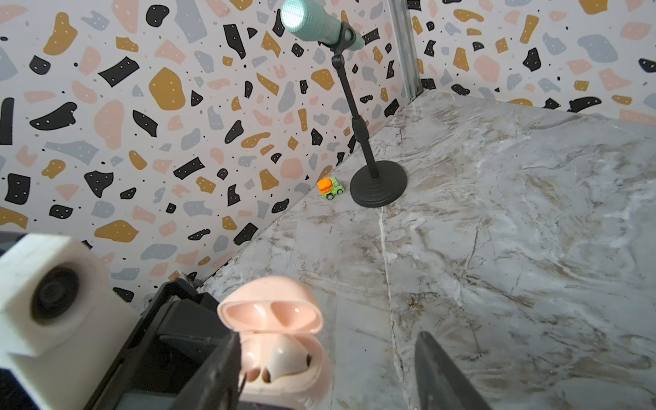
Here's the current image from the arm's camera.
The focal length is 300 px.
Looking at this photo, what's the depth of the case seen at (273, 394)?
~4.6 in
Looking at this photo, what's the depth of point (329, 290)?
~18.9 in
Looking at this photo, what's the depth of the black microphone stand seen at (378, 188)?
~22.4 in
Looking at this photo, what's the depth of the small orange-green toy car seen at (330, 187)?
~23.9 in
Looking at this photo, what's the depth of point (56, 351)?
~4.9 in
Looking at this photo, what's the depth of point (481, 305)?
~15.2 in
